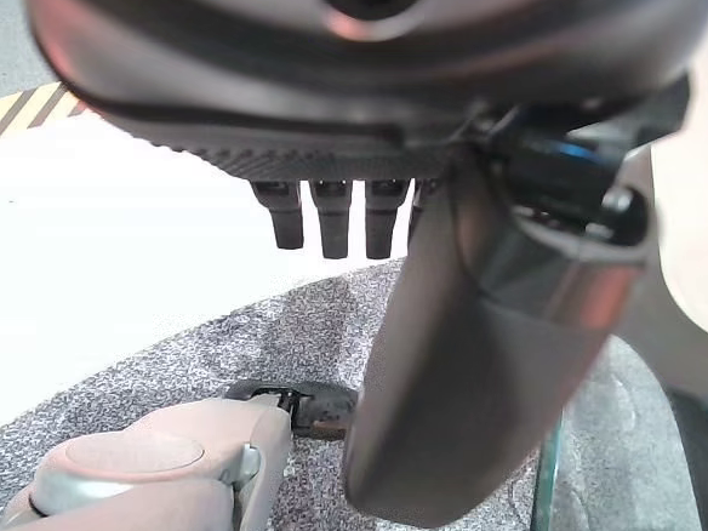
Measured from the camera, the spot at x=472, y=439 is 63 millimetres away.
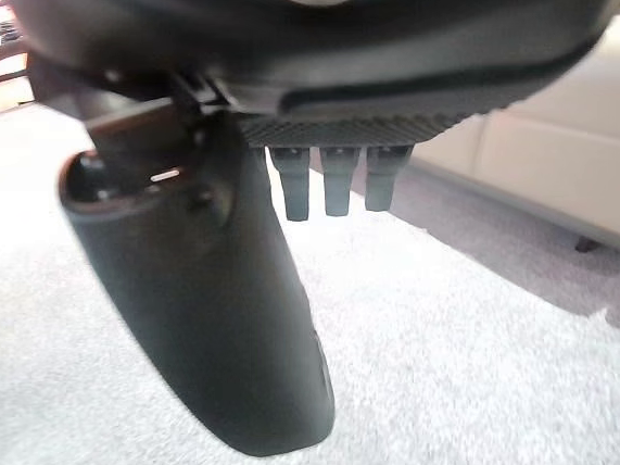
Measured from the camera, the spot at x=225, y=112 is 61 millimetres away.
